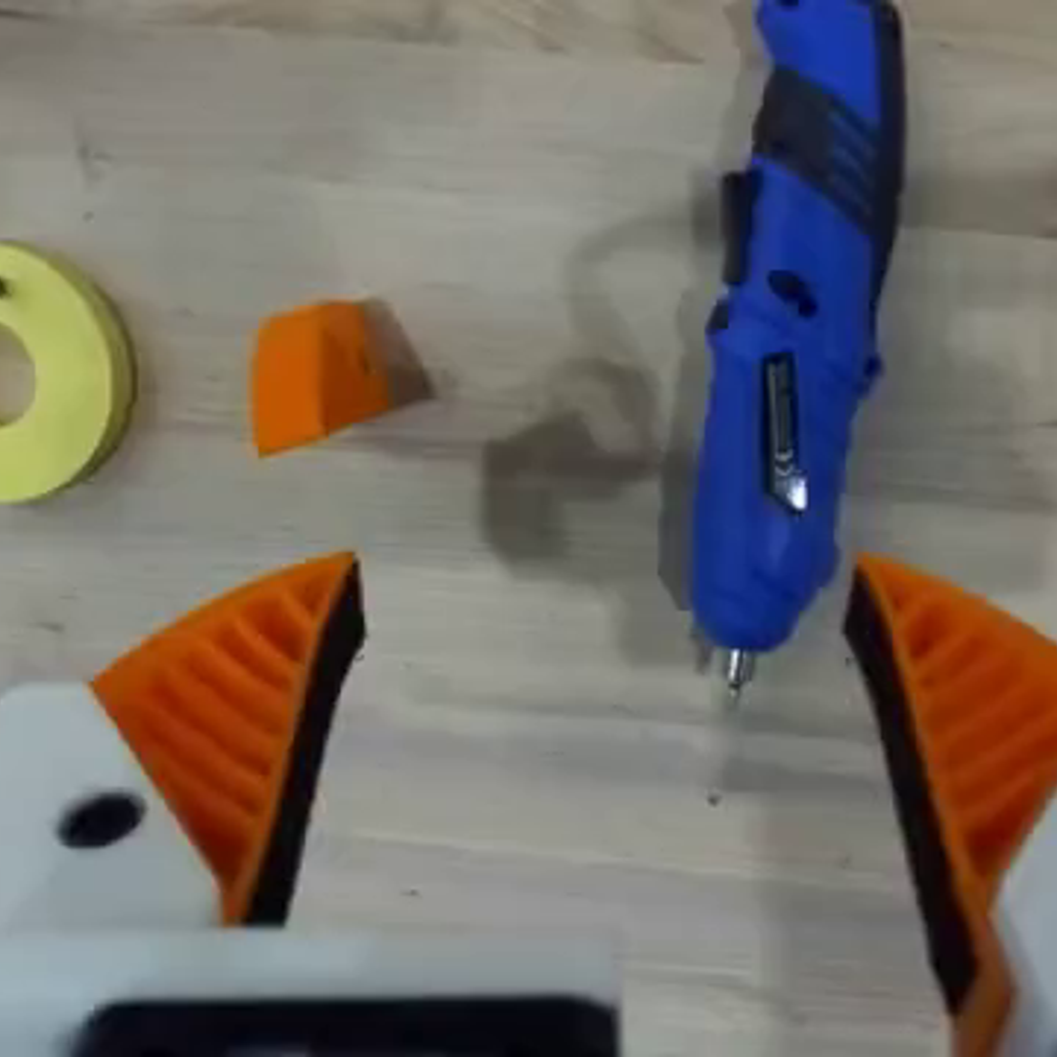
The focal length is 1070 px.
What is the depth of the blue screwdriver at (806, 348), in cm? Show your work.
Actual size ≈ 5.3 cm
Opposite edges: (710, 338), (879, 356)
Size in the image = √((879 − 710)² + (356 − 338)²) = 170 px
Distance from the camera = focal length × actual size / size in the image = 1070 × 5.3 / 170 = 33.4 cm
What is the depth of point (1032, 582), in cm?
38.0
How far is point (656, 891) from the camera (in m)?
0.409
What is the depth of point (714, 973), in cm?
41.5
